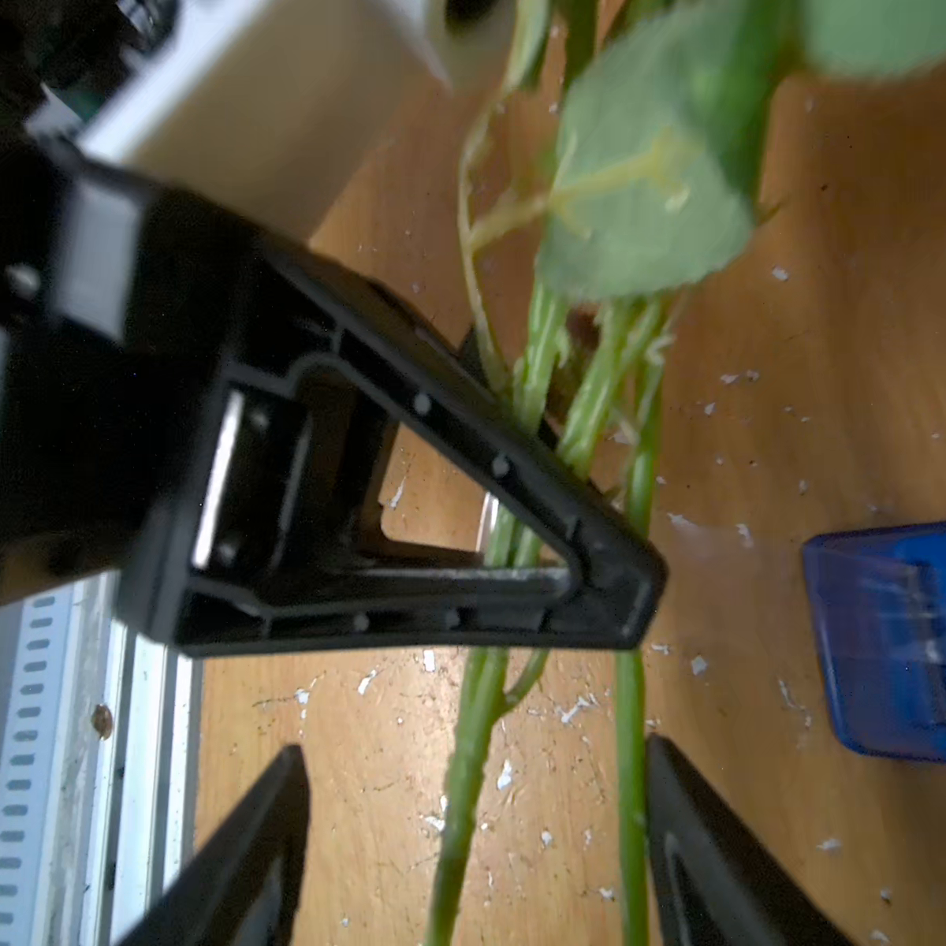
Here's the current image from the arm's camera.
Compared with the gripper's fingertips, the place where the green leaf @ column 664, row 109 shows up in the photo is higher.
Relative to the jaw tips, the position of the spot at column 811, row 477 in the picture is higher.
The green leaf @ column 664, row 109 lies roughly 10.1 cm from the fingertips.
